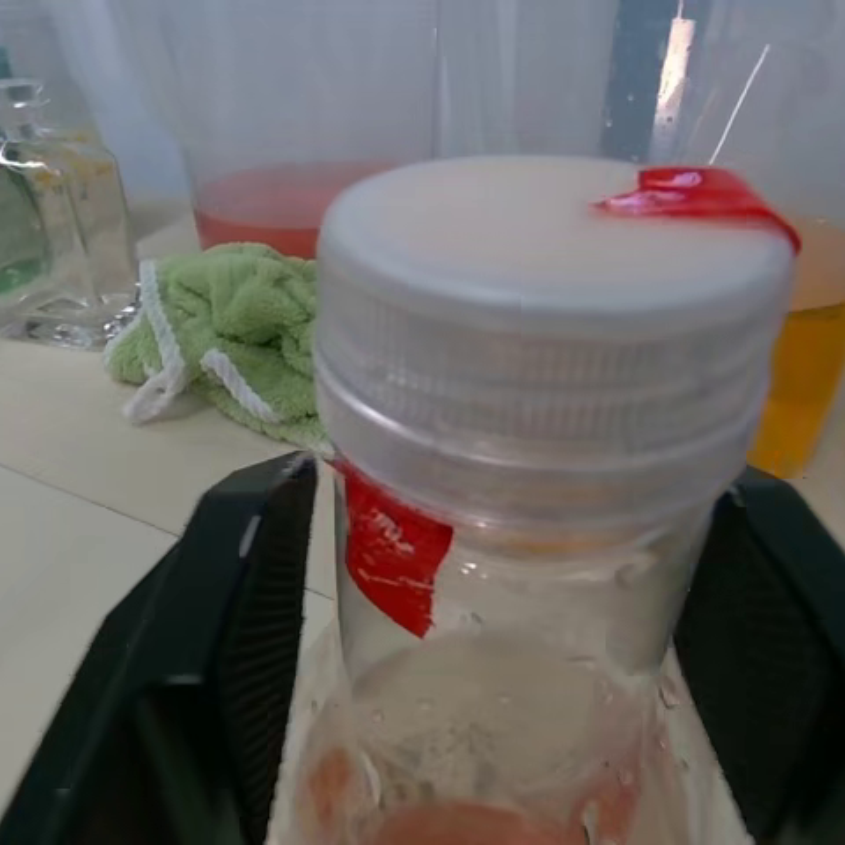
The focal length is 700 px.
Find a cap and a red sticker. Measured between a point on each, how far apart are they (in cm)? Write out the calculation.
Cap: pixel (484, 382), depth ≈ 5.4 cm
Red sticker: pixel (398, 546), depth ≈ 6.7 cm
Gap across the image ≈ 1.7 cm
Depth gap = 6.7 − 5.4 = 1.3 cm
Distance = √(gap across the image² + depth gap²) = √(1.7² + 1.3²) = 2.1 cm
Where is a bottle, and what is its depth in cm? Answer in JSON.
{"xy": [34, 194], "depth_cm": 41.3}
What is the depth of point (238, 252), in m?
0.372
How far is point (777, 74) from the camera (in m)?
0.212
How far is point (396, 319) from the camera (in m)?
0.055
